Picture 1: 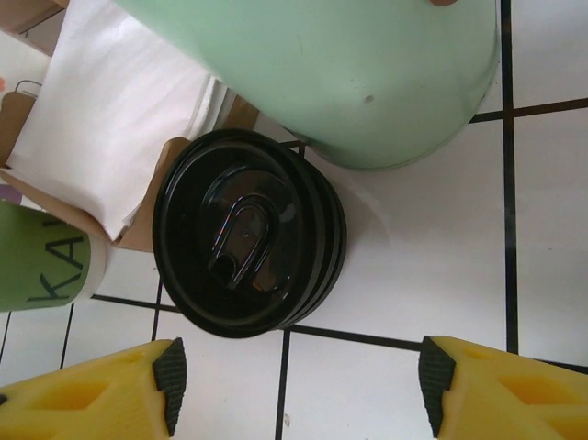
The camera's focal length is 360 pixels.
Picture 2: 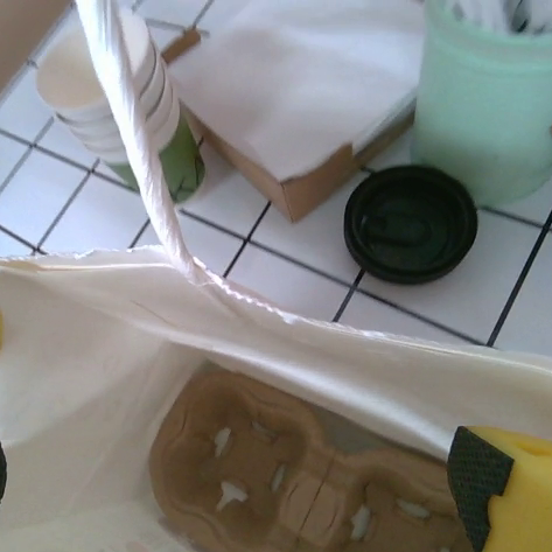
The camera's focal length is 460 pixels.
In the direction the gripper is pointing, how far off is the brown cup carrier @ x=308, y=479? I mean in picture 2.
approx. 12.6 cm
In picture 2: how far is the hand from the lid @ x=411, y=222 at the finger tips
approx. 30.0 cm
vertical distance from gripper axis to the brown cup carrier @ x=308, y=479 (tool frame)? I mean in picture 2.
down: 15.4 cm
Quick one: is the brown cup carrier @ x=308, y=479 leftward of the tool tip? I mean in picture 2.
nope
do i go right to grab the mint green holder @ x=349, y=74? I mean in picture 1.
yep
